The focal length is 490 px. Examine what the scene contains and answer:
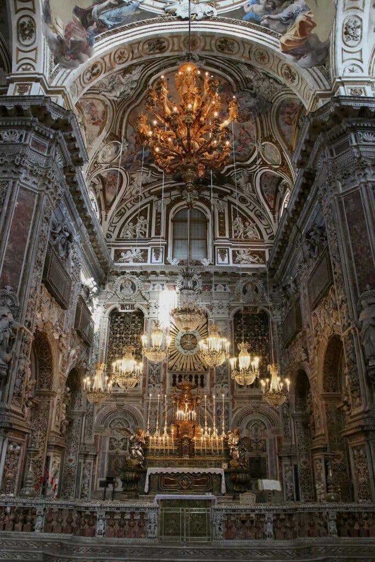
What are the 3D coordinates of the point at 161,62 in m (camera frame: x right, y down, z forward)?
(-0.78, -6.48, 14.52)

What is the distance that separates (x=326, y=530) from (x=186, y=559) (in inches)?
81.1

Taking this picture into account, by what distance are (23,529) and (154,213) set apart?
46.3ft

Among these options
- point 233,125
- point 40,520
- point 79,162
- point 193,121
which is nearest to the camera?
point 40,520

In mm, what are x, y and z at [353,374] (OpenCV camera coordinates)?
(3122, 1763, 9234)

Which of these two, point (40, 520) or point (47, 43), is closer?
point (40, 520)

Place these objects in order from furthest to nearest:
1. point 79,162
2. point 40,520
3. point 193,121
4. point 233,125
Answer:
point 233,125
point 79,162
point 193,121
point 40,520

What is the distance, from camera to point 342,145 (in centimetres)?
1094

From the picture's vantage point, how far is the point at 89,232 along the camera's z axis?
51.8 feet

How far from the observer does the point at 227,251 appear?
62.8 ft

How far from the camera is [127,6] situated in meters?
12.7

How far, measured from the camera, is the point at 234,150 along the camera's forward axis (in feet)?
56.8

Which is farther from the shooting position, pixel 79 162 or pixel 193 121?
pixel 79 162

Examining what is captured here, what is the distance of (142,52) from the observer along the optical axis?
1377cm

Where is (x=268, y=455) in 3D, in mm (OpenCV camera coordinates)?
(2667, 5760, 16203)

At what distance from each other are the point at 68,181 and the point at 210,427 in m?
9.17

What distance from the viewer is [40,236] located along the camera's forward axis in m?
10.8

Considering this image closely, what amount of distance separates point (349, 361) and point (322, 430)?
3.52 meters

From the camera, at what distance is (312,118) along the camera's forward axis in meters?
11.2

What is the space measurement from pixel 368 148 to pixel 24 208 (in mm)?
7521

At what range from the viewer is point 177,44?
13.7 m

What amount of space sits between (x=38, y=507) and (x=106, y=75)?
36.7ft

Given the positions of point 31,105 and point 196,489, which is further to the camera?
point 196,489
